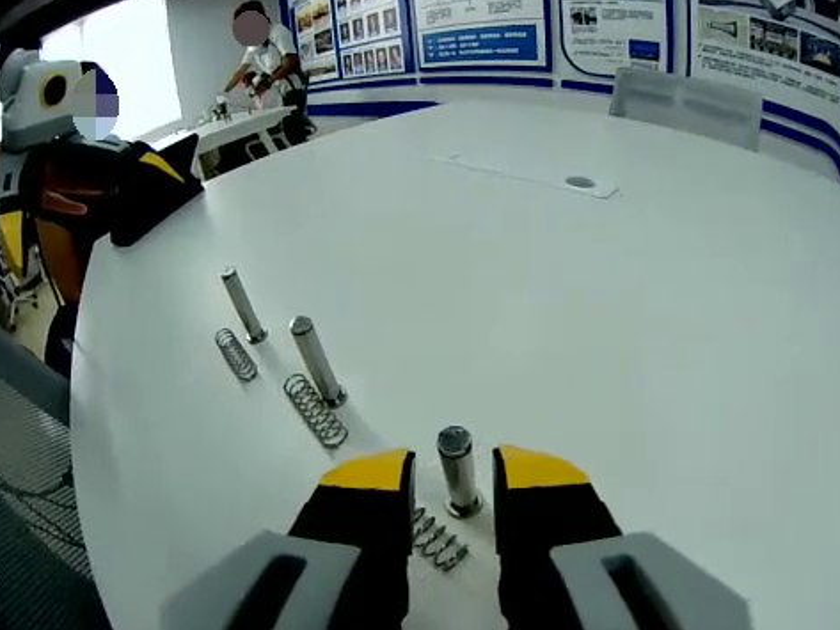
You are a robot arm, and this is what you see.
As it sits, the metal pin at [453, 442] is 6 centimeters tall.
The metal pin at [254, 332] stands 5 centimeters high.
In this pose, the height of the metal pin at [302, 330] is 6 centimeters.
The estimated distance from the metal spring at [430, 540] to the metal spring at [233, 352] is 18 centimeters.
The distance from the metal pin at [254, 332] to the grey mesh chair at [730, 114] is 104 centimeters.
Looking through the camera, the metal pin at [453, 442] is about 11 centimeters away.
